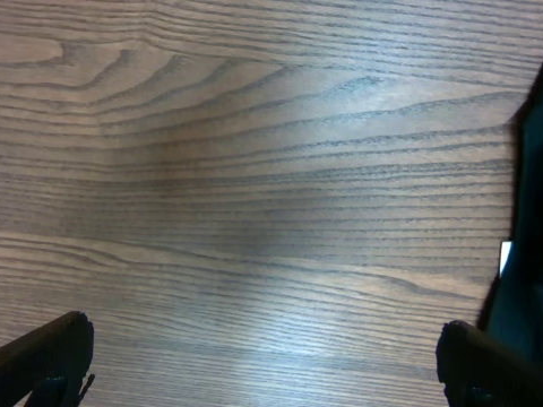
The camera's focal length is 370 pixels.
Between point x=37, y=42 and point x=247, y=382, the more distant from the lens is point x=247, y=382.
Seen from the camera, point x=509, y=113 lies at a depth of 8.6 inches.
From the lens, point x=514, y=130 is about 8.7 inches away.
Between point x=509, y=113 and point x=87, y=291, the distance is 11.6 inches.
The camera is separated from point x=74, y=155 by 9.0 inches.
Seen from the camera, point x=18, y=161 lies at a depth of 9.1 inches.
